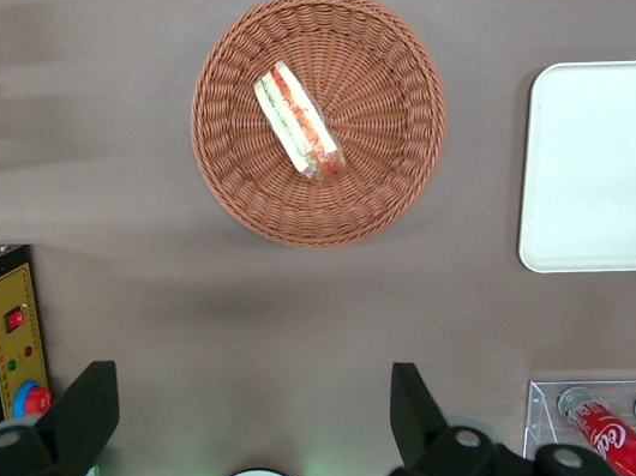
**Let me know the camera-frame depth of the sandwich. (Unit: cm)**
About 49.0 cm.

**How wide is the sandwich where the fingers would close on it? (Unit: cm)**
About 5.2 cm.

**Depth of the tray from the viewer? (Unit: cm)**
About 58.7 cm.

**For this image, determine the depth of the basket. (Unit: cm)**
About 56.7 cm.

